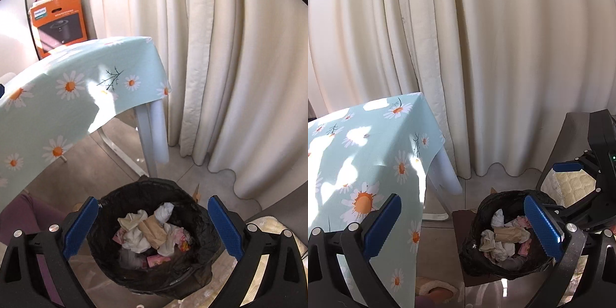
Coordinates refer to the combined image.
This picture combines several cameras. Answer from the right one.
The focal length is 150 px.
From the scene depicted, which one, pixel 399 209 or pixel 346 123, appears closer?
pixel 399 209

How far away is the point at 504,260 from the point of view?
37.9cm

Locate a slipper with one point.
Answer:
(439,283)

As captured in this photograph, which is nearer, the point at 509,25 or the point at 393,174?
the point at 393,174

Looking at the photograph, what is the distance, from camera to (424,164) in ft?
1.154

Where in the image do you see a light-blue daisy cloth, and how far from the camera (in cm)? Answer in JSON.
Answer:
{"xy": [338, 164], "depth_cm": 18.0}

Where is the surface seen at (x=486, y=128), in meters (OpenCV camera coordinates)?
(0.131, -0.136, 0.811)

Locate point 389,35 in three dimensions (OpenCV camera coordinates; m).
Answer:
(-0.293, -0.474, 0.422)

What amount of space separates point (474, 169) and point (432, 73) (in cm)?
70.8

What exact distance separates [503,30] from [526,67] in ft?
0.640

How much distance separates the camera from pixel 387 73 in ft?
1.750

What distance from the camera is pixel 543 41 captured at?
44.3 cm

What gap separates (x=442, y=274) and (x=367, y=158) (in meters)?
0.735

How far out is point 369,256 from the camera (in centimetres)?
5.6

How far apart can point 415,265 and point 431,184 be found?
34.2 cm

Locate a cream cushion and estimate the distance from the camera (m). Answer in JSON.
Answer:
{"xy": [574, 187], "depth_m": 0.479}

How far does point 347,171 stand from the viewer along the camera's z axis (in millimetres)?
169

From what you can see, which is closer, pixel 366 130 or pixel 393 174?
pixel 393 174

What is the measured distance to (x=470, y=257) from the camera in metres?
0.296

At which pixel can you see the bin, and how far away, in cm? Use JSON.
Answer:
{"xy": [485, 204], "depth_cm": 40.0}

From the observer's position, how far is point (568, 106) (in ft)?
2.053
